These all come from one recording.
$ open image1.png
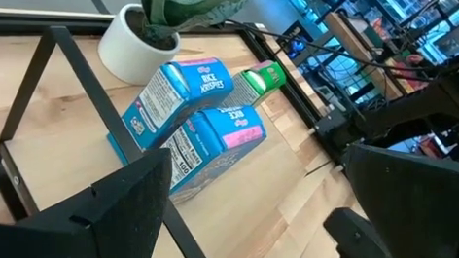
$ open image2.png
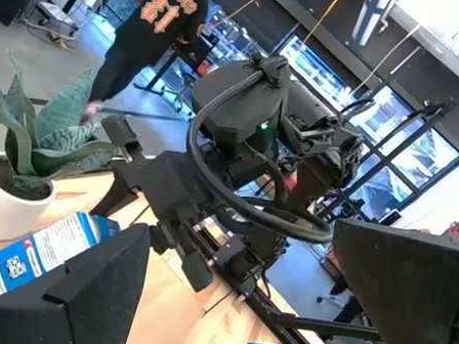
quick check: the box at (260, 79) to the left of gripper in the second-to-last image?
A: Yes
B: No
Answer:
B
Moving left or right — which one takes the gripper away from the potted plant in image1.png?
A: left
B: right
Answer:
B
